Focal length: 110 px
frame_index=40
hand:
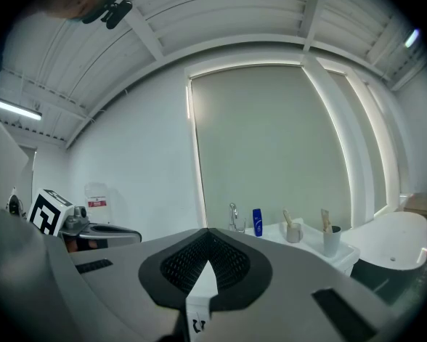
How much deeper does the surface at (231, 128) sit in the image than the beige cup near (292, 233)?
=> Approx. 19.4 inches
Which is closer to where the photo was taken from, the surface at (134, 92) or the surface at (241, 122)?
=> The surface at (241, 122)
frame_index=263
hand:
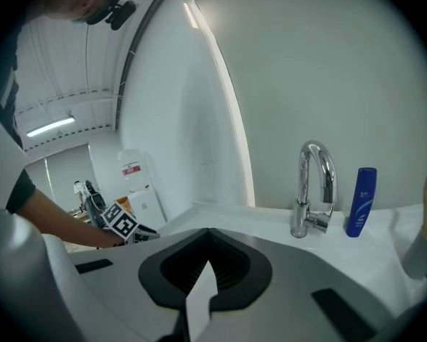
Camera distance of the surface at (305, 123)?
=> Approx. 12.6 inches
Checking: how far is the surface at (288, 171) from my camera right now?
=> Approx. 16.0 inches
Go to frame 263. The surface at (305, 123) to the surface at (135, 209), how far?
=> Approx. 58.4 inches
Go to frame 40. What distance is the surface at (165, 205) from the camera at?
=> Approx. 31.9 inches
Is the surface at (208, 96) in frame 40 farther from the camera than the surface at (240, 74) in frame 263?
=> Yes
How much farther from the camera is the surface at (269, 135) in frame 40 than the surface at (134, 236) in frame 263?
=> 24.8 inches
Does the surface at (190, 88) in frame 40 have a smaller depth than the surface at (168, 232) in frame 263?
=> No
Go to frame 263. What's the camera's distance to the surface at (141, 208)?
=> Approx. 40.5 inches
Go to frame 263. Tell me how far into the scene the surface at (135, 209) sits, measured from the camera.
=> Approx. 39.2 inches
